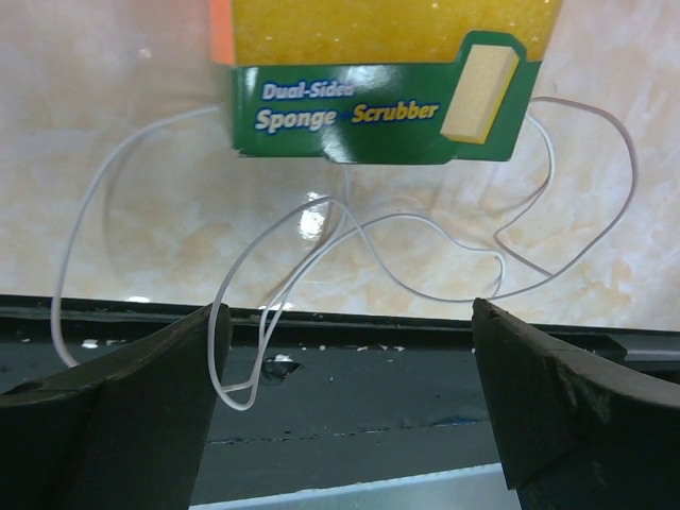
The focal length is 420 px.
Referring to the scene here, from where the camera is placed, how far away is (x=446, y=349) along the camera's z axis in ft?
0.797

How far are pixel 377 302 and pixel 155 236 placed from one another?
0.107 meters

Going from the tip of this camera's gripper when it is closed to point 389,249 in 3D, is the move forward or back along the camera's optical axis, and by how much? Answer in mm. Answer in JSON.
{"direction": "forward", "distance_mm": 45}

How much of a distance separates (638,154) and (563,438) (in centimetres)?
19.1

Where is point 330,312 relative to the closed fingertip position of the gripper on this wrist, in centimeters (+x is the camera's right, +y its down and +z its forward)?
(-0.8, 0.9, 5.4)

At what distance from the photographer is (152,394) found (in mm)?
91

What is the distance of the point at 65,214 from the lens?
14.2 cm

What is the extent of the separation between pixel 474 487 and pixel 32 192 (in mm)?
370

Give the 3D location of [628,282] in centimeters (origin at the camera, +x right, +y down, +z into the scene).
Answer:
(18.6, 1.7, 27.0)

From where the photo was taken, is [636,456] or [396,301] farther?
[396,301]

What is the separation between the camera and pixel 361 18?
0.077m

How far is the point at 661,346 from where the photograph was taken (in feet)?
1.076

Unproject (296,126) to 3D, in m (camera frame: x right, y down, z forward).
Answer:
(-0.010, -0.026, 0.083)

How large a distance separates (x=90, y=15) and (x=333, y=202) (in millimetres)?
99

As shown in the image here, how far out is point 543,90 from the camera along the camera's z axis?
0.176 meters

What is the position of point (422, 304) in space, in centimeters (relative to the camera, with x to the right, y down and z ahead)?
(4.1, 2.6, 22.0)

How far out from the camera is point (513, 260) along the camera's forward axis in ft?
0.738

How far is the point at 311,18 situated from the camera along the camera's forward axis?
74 millimetres

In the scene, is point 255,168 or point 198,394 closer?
point 198,394

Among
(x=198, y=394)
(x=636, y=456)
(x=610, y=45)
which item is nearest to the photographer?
(x=636, y=456)

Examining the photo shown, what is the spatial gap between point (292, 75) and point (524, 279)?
0.199 metres

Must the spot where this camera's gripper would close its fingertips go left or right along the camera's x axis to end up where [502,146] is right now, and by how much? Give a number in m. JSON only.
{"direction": "right", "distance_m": 0.037}

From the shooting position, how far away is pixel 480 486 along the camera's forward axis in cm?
35.1

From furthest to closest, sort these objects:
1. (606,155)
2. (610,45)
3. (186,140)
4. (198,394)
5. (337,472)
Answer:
(337,472) > (606,155) > (610,45) > (186,140) > (198,394)

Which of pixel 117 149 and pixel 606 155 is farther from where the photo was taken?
pixel 606 155

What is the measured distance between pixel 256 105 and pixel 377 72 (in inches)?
0.98

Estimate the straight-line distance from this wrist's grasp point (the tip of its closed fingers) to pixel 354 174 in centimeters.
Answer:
5.5
